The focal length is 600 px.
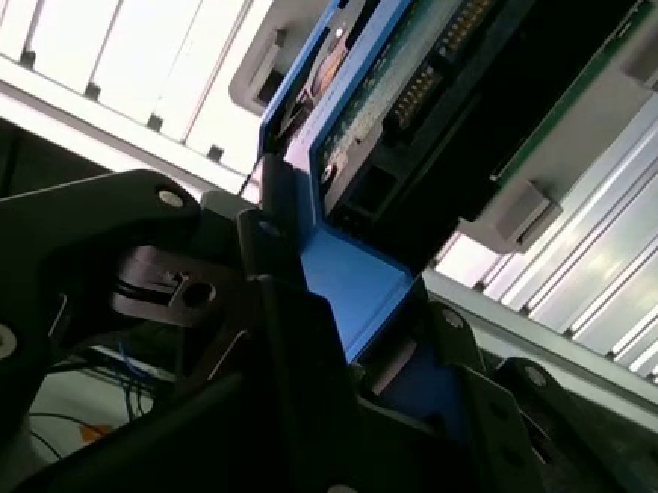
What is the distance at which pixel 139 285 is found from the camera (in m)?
0.105

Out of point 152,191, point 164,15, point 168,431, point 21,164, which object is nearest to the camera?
point 168,431

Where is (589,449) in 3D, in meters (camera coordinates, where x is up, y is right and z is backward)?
(-0.035, 0.045, -0.106)

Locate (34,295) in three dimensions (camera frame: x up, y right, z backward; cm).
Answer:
(-0.6, -3.8, -7.5)

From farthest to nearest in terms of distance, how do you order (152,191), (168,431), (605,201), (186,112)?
(605,201) > (186,112) > (152,191) > (168,431)

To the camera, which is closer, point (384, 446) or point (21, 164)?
point (384, 446)

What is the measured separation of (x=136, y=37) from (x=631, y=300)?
0.364 m

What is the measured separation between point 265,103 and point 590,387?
0.329 meters

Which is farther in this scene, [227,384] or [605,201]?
[605,201]

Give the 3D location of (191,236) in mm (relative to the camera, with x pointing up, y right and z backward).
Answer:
(2, -26, -112)

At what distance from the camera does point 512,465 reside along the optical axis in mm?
87

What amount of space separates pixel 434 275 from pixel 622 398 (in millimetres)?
190

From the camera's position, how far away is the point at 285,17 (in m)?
0.322

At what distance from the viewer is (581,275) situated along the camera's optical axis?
1.368 feet

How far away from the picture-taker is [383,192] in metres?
0.131

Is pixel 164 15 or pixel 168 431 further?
pixel 164 15

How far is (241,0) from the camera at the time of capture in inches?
12.77

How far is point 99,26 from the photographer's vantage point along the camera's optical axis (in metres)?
0.326

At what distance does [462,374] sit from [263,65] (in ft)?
0.814

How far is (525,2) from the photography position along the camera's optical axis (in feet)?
0.372

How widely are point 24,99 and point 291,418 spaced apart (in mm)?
342

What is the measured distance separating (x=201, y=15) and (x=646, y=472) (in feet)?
5.804

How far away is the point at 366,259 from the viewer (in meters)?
0.133
